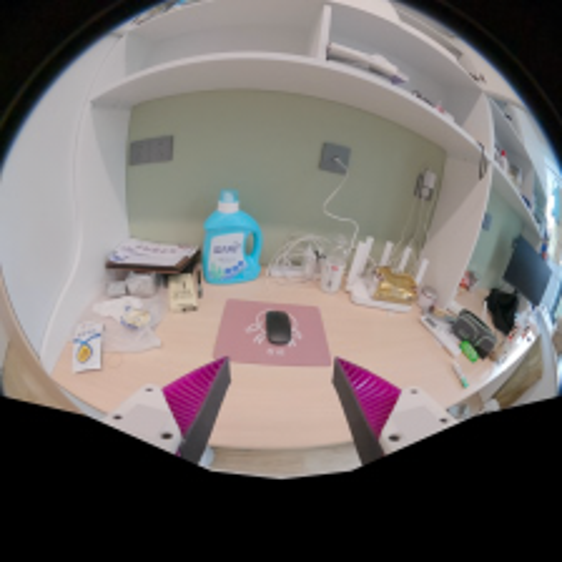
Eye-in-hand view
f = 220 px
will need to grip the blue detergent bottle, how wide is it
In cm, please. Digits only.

16.4

